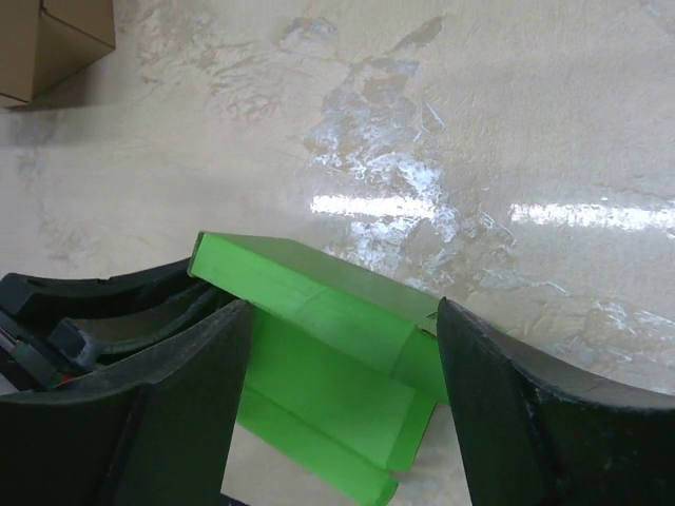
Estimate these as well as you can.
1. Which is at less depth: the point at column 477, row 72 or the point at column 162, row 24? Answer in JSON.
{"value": "point at column 477, row 72"}
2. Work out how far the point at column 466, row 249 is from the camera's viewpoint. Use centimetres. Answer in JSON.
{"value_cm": 23.9}
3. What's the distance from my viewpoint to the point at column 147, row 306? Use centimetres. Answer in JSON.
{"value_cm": 21.1}
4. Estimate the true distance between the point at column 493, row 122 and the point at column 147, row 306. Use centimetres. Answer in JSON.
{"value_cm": 21.3}
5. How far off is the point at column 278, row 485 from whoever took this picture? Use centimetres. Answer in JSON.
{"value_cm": 28.9}
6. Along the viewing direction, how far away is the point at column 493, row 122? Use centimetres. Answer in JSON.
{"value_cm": 23.4}
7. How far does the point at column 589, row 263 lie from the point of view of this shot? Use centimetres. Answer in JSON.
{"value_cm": 21.1}
